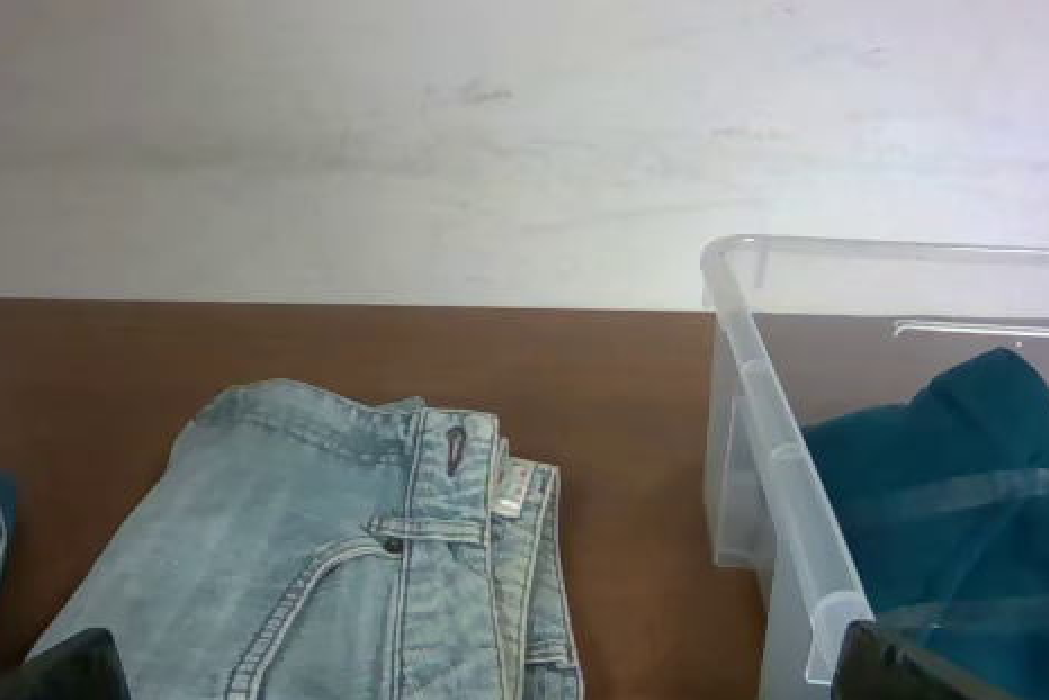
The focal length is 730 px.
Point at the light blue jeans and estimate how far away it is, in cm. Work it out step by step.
Position in the image: (320, 595)
Edges: (75, 594), (563, 594)
Span in the image = 563 - 75 = 488 px
Real span ≈ 19.7 cm
Depth = focal length × real span / span in the image = 730 × 19.7 / 488 = 29.5 cm
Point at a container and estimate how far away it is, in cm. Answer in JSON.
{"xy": [852, 316], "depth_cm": 35.9}
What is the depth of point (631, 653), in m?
0.310
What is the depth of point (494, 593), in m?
0.296
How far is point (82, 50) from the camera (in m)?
0.554
